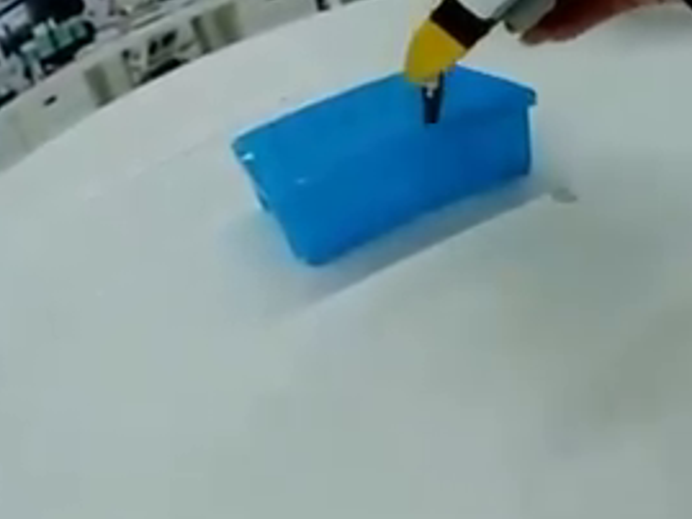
What's the distance to the point at <181, 114> from the camera position?
a. 108 cm
b. 69 cm
c. 171 cm

b

Which is nearer to the camera, would you say: the point at <178, 358> or the point at <518, 312>?
a. the point at <518, 312>
b. the point at <178, 358>

a

Does the point at <464, 101> lie beyond 70 cm of the camera?
a. No
b. Yes

a

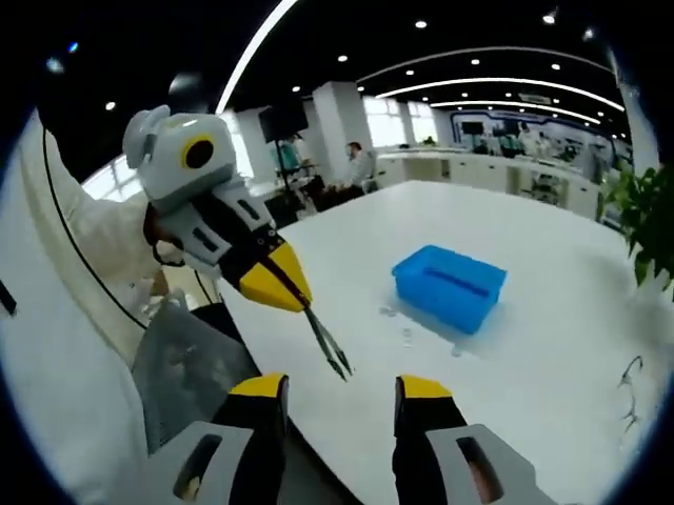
What's the distance to the point at <472, 117> from the camera position?
a. 715 cm
b. 444 cm

b

Which is nearer to the camera, would you say: the point at <392, 141> or the point at <395, 230>?
a. the point at <395, 230>
b. the point at <392, 141>

a

Does the point at <427, 392> lie beyond 10 cm of the camera?
a. No
b. Yes

a

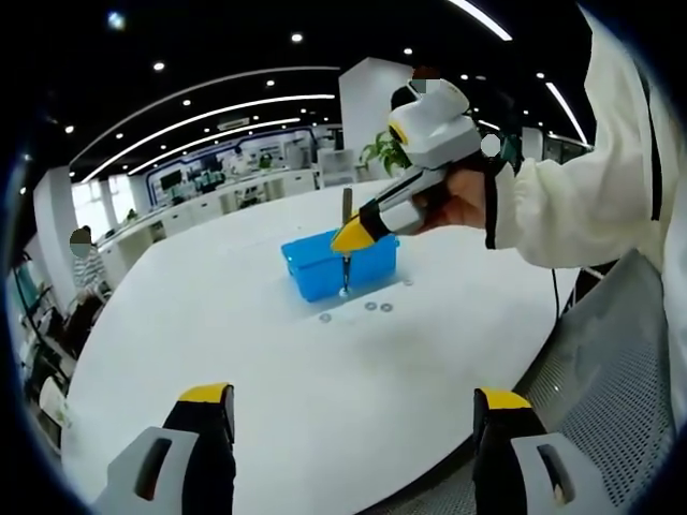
What's the distance to the point at <397, 355> from the camera position?
a. 41 cm
b. 23 cm

b

Which is nearer to the camera, would you say: the point at <282, 193> or the point at <233, 318>?
a. the point at <233, 318>
b. the point at <282, 193>

a

Does the point at <320, 464> lie beyond 5.7 cm of the camera?
a. No
b. Yes

b

